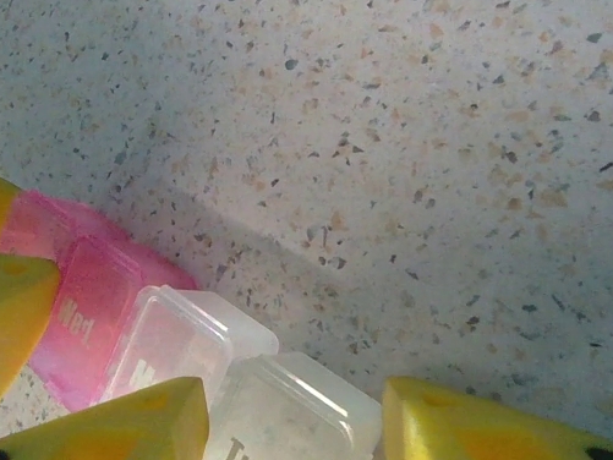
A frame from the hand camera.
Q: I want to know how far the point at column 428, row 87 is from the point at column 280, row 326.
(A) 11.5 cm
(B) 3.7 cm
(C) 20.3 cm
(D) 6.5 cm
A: (D) 6.5 cm
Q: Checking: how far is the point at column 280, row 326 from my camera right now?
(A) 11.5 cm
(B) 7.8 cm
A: (A) 11.5 cm
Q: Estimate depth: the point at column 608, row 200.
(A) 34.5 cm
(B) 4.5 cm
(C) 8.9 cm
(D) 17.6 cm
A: (C) 8.9 cm
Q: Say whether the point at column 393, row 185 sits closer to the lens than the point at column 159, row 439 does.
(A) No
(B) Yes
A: (A) No
